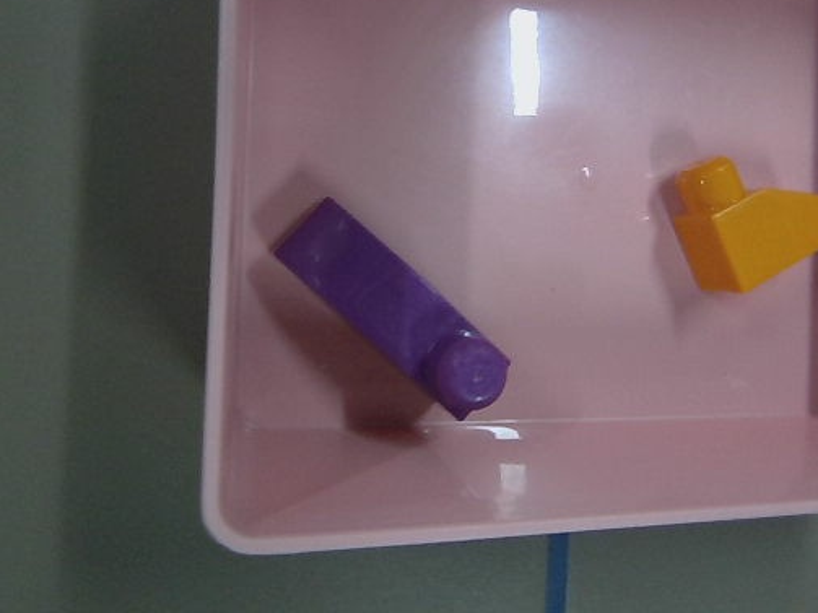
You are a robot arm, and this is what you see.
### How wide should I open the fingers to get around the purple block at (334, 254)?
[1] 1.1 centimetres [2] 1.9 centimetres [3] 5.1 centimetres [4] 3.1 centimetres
4

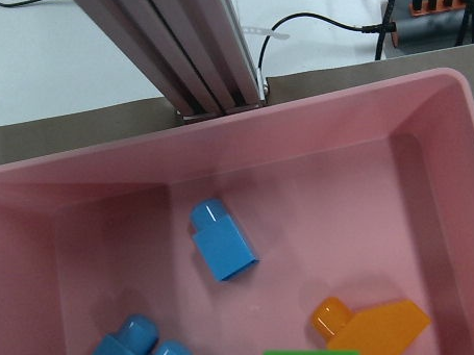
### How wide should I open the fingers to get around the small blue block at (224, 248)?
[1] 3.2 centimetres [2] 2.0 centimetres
1

